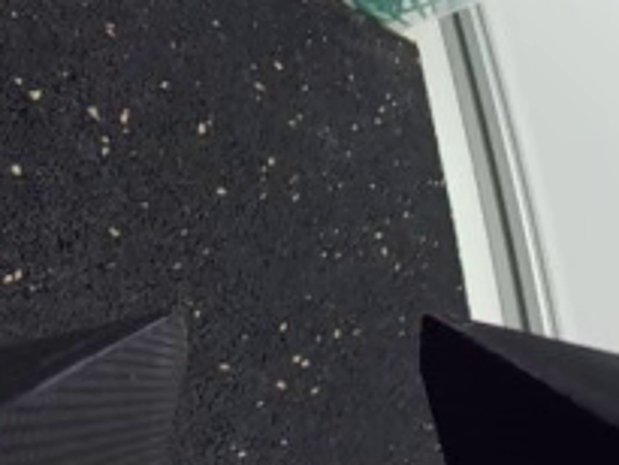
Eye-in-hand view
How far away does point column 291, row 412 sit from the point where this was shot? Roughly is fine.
36 cm.
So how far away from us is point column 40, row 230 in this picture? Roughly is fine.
28 cm.
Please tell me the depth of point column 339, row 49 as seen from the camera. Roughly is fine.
50 cm.
